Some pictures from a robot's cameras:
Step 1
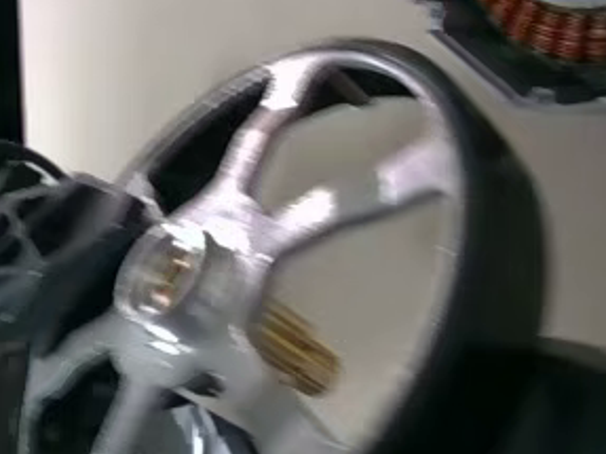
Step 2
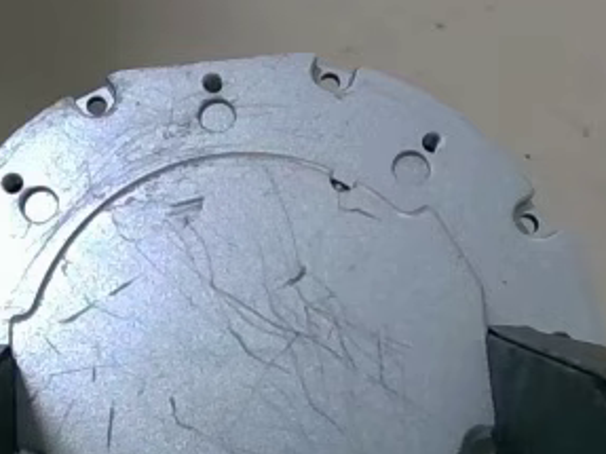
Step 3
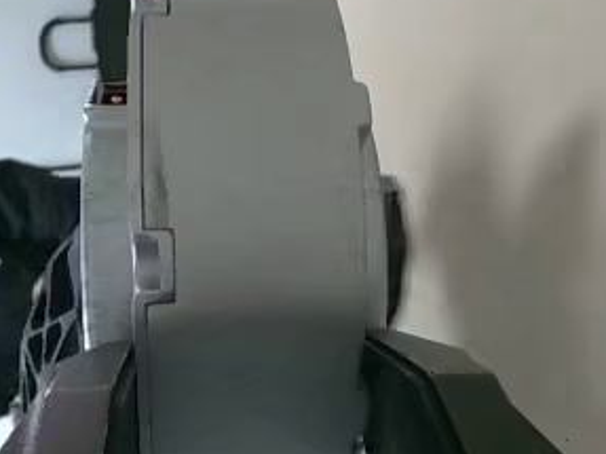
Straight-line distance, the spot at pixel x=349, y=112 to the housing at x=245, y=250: 20 millimeters.
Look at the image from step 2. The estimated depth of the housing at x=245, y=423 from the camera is 92 millimeters.
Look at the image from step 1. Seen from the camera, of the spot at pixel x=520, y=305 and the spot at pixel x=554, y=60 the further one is the spot at pixel x=554, y=60.
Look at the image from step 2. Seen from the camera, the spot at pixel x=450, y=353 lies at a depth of 98 millimeters.
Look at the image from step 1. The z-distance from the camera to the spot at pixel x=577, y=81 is 152 millimeters.
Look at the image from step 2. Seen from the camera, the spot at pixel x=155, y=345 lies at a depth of 93 millimeters.
